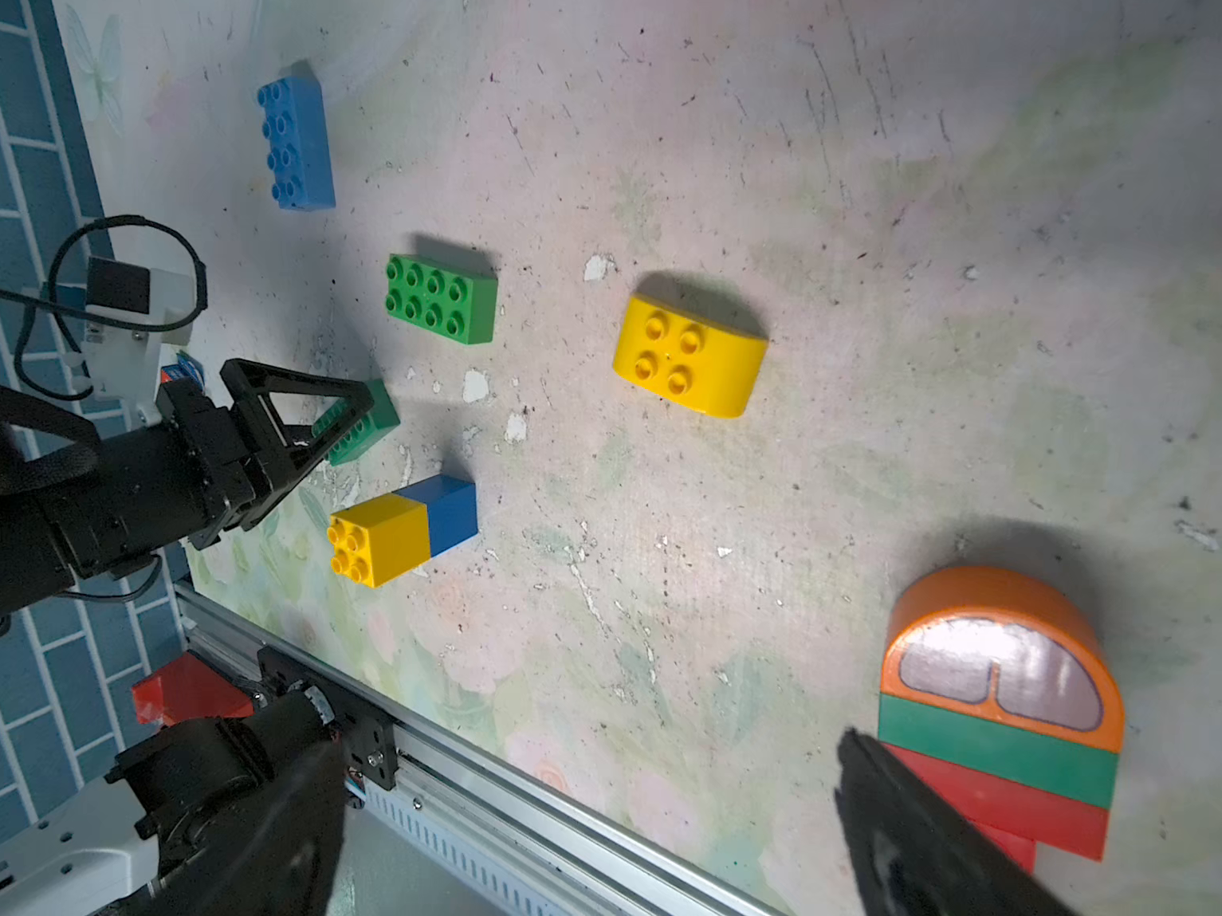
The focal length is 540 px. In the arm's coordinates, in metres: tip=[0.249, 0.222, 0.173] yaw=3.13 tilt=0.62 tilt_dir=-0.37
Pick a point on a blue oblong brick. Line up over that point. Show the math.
Blue oblong brick: at (296, 141)
Where the gripper would land: (798, 497)
Offset right in the image ≈ -0.297 m
Offset up in the image ≈ 0.161 m
Image right, in the arm's axes = (cos(yaw), sin(yaw)) = (cos(3.13), sin(3.13)) = (-1.000, 0.012)
Image up, in the arm's axes = (-sin(yaw), cos(yaw)) = (-0.012, -1.000)
Move = offset right · image right + offset up · image up = -0.297 · (-1.000, 0.012) + 0.161 · (-0.012, -1.000) = (0.295, -0.165) m
Target = tip + move = (0.249, 0.222) + (0.295, -0.165) = (0.544, 0.057) m
Distance to move = √(0.295² + (-0.165)²) = 0.338 m
Lined up to begin with (within 0.02 m)? 0.338 ≥ 0.02, so no
